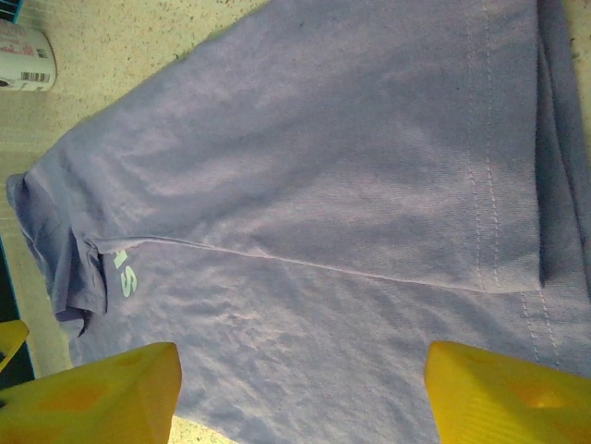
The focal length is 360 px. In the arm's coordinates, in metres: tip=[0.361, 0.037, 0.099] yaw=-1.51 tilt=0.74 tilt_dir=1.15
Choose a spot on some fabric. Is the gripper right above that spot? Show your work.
Fabric: pixel (339, 190)
Going straight down, the gripper lands at: (427, 280)
Gap right in the picture ≈ -0.047 m
Gap up in the picture ≈ 0.039 m
Picture right, in the arm's axes = (cos(yaw), sin(yaw)) = (cos(-1.51), sin(-1.51)) = (0.061, -0.998)
Picture up, in the arm's axes = (-sin(yaw), cos(yaw)) = (0.998, 0.061)
Move = gap right × picture right + gap up × picture up = -0.047 × (0.061, -0.998) + 0.039 × (0.998, 0.061) = (0.036, 0.049) m
Target = tip + move = (0.361, 0.037) + (0.036, 0.049) = (0.397, 0.086) m
Length of the move = √(0.036² + 0.049²) = 0.061 m
Lined up (within 0.02 m)? 0.061 ≥ 0.02, so no
